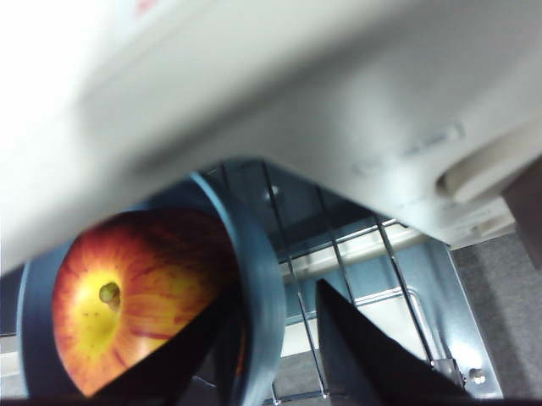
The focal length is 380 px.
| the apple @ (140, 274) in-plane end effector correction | Left 4.4 cm, up 0.7 cm. |
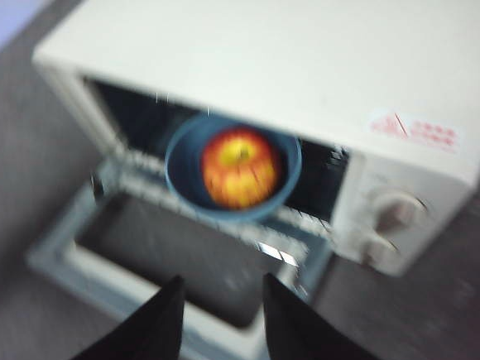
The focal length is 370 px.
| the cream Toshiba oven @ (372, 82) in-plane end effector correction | Right 10.0 cm, up 5.3 cm. |
